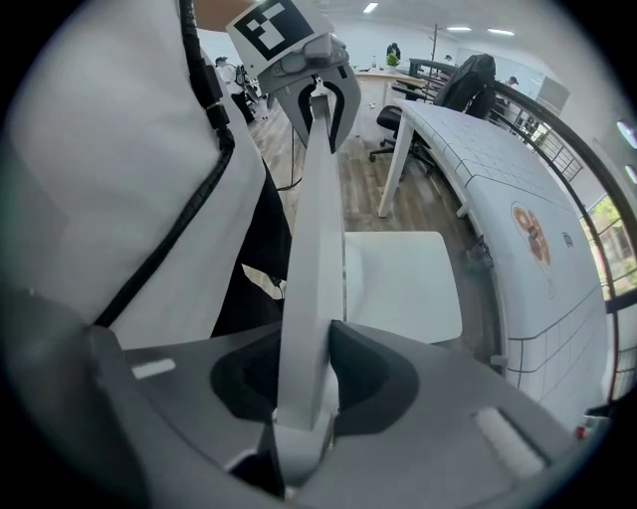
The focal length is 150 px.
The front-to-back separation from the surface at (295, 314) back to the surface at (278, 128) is eighty inches.
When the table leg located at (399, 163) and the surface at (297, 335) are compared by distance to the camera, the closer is the surface at (297, 335).
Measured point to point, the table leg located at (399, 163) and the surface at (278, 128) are ninety-six inches apart.
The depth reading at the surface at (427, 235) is twenty inches.
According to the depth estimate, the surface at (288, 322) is three inches from the camera.
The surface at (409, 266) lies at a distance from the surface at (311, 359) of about twenty inches.
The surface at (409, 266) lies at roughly eighteen inches from the camera.
